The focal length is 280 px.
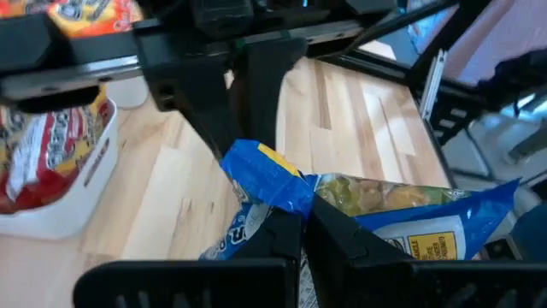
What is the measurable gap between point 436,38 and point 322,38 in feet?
2.103

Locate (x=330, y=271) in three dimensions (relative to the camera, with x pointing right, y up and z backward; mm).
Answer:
(14, -29, -70)

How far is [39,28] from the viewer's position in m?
0.101

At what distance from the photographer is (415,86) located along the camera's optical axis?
29.36 inches

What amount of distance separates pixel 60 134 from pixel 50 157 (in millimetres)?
20

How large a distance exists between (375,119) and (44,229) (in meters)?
0.589

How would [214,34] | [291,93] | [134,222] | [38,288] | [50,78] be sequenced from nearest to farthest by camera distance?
1. [50,78]
2. [214,34]
3. [38,288]
4. [134,222]
5. [291,93]

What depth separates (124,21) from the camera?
0.353 m

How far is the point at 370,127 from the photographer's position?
590 millimetres

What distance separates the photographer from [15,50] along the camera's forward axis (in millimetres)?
98

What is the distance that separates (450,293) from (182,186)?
1.194 ft

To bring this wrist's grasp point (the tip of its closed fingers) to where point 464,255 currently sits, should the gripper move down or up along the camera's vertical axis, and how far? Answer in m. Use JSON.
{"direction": "down", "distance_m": 0.023}

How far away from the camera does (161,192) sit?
35.3 centimetres

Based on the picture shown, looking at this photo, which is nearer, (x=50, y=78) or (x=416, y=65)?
(x=50, y=78)

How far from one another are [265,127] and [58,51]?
0.092 m

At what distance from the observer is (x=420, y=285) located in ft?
0.116

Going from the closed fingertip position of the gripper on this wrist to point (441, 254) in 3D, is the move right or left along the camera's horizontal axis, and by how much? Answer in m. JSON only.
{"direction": "right", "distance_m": 0.060}

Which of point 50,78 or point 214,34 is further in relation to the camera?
point 214,34

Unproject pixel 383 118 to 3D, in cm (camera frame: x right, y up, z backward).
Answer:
(24.5, 8.9, -63.1)

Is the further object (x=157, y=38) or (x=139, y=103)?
(x=139, y=103)

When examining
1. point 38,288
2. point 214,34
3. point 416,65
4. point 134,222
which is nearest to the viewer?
point 214,34

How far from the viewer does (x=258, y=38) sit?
137mm

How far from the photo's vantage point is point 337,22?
15.0 centimetres

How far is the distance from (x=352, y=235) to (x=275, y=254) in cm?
2.1

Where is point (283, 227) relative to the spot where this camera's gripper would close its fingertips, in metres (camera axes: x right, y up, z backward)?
(-0.008, 0.000, 0.035)

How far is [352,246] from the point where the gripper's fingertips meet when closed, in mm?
46

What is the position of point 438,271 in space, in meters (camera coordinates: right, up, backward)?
(0.021, -0.014, -0.035)
